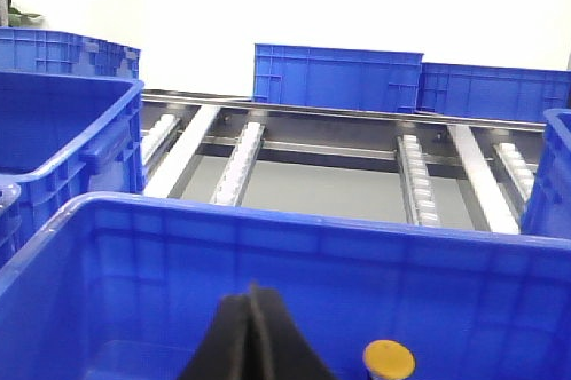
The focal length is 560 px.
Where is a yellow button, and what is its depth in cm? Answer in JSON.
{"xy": [388, 359], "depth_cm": 42.8}
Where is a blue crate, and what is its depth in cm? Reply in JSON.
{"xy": [56, 135], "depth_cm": 82.5}
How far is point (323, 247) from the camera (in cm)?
45.6
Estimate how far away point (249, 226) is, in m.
0.460
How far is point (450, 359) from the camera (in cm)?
48.4
